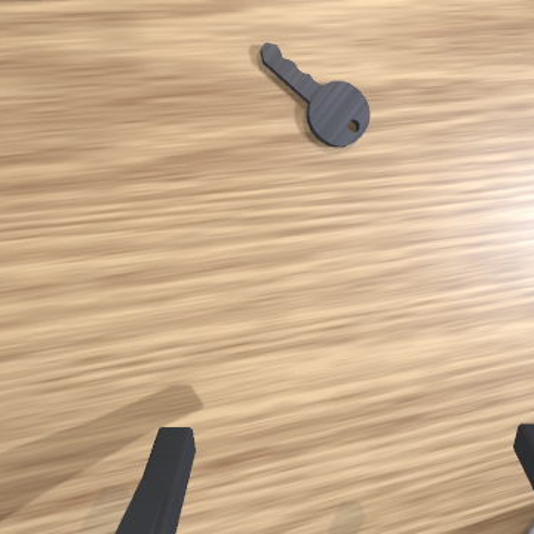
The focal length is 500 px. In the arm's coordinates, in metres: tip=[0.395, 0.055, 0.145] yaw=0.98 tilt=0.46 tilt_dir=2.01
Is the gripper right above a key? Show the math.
Key: at (322, 101)
Going straight down, the gripper lands at: (296, 370)
Gap right in the picture: about 0.008 m
Gap up in the picture: about 0.085 m
Picture right, in the arm's axes = (cos(yaw), sin(yaw)) = (cos(0.98), sin(0.98)) = (0.557, 0.830)
Picture up, in the arm's axes = (-sin(yaw), cos(yaw)) = (-0.830, 0.557)
Move = gap right * picture right + gap up * picture up = 0.008 * (0.557, 0.830) + 0.085 * (-0.830, 0.557) = (-0.066, 0.054) m
Target = tip + move = (0.395, 0.055) + (-0.066, 0.054) = (0.329, 0.109) m
Length of the move = sqrt((-0.066)^2 + 0.054^2) = 0.085 m
Lined up (within 0.02 m)? 0.085 >= 0.02, so no
